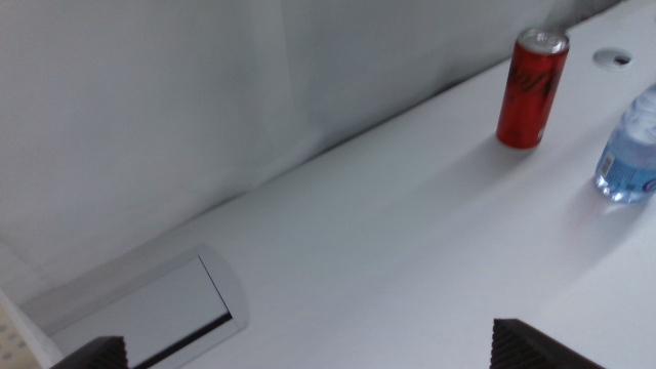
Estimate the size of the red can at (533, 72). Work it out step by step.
Real size ≈ 13.4 cm
Endpoints: (512, 146), (546, 29)
Size in pixels = sqrt((546 - 512)^2 + (146 - 29)^2) = 122 px
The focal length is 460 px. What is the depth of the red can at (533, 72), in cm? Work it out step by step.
Depth = focal length * real size / size in pixels = 460 * 13.4 / 122 = 50.5 cm
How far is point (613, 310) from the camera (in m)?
0.419
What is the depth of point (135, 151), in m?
0.436
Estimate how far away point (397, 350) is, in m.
0.426
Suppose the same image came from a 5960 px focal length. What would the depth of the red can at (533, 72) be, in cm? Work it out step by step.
Depth = focal length * real size / size in pixels = 5960 * 13.4 / 122 = 654.6 cm
